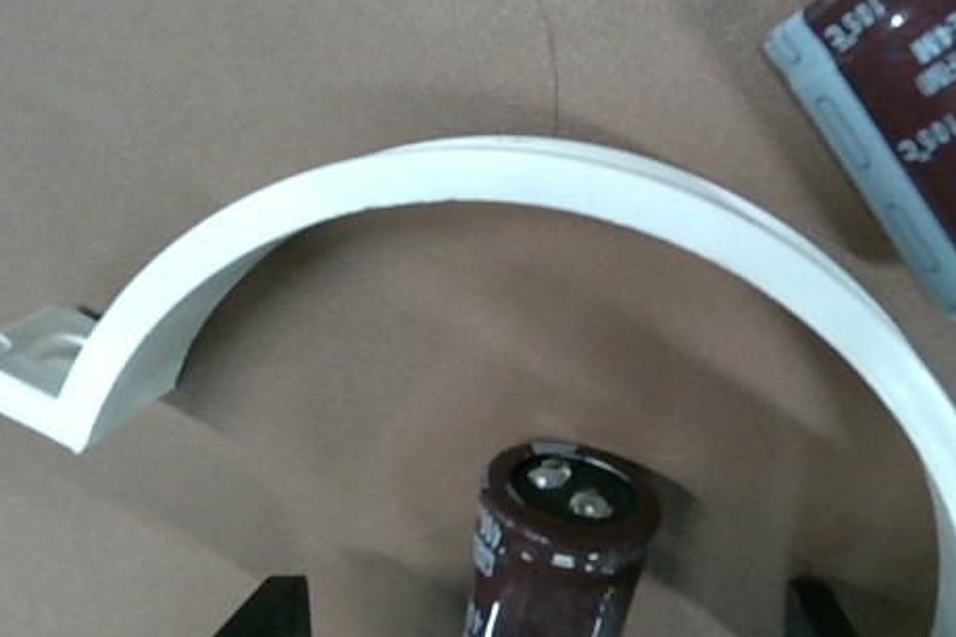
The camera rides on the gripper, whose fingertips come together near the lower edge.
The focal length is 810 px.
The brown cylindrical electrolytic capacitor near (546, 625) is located 0.042 meters from the end effector's fingertips.
